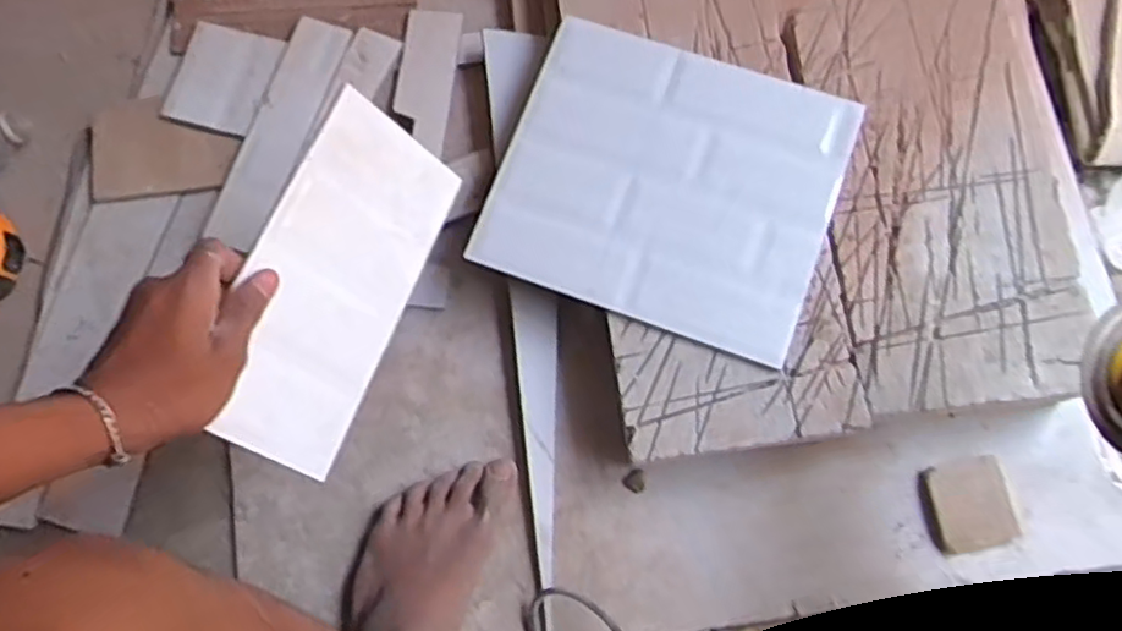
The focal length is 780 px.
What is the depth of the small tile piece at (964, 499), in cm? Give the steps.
Opposite edges: (955, 460), (981, 551)
Actual size ~ 8.2 cm
Apparent size = sqrt((981 - 955)**2 + (551 - 460)**2) = 95 px
Distance from the camera = focal length * actual size / apparent size = 780 * 8.2 / 95 = 67.3 cm
